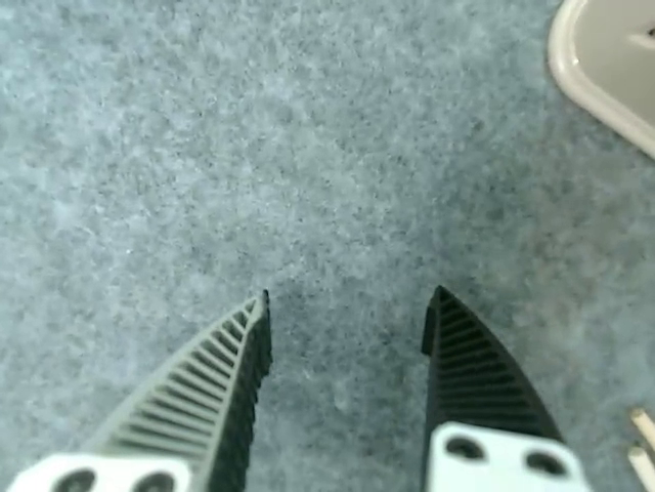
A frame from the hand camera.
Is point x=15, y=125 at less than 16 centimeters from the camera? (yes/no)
Yes.
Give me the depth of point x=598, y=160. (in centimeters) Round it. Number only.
13
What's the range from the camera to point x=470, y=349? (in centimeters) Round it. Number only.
10
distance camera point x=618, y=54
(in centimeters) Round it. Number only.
13
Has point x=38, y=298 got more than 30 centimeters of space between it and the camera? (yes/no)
No.
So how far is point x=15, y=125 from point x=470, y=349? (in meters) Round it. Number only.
0.12
